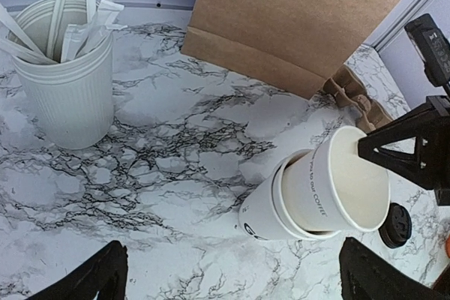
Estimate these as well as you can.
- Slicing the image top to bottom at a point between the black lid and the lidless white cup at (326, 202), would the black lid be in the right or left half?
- right
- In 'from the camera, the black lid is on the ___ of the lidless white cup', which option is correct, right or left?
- right
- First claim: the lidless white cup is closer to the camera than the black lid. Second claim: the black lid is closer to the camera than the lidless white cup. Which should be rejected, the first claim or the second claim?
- the second claim
